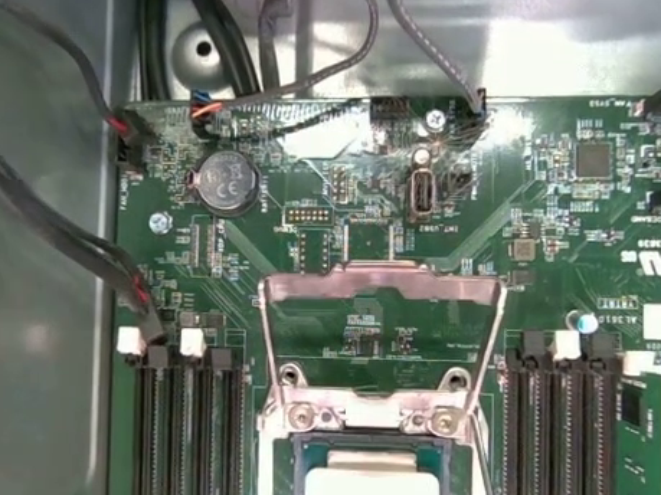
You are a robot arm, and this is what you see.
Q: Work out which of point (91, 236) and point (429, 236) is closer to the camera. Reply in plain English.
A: Point (91, 236) sits closer.
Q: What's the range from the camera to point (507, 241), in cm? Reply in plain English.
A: Looks like 19.4cm.
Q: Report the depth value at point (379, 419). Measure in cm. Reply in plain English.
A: I'd estimate 18.3cm.
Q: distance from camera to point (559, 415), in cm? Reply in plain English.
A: 18.4cm, roughly.
